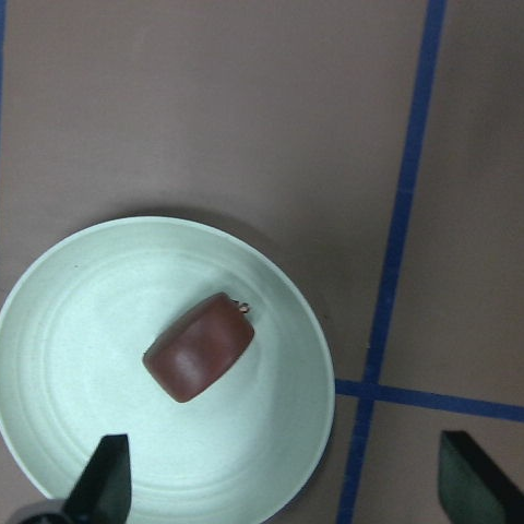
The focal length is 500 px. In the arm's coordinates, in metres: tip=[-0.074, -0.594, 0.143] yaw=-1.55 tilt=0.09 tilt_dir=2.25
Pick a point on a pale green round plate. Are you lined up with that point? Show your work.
Pale green round plate: at (223, 457)
Where the gripper would land: (280, 325)
Error right in the picture ≈ -0.035 m
Error up in the picture ≈ -0.085 m
Picture right, in the arm's axes = (cos(yaw), sin(yaw)) = (cos(-1.55), sin(-1.55)) = (0.021, -1.000)
Picture up, in the arm's axes = (-sin(yaw), cos(yaw)) = (1.000, 0.021)
Move = error right × picture right + error up × picture up = -0.035 × (0.021, -1.000) + (-0.085) × (1.000, 0.021) = (-0.086, 0.033) m
Goal = tip + move = (-0.074, -0.594) + (-0.086, 0.033) = (-0.160, -0.561) m
Length of the move = √((-0.086)² + 0.033²) = 0.092 m
Lined up (within 0.02 m)? 0.092 ≥ 0.02, so no
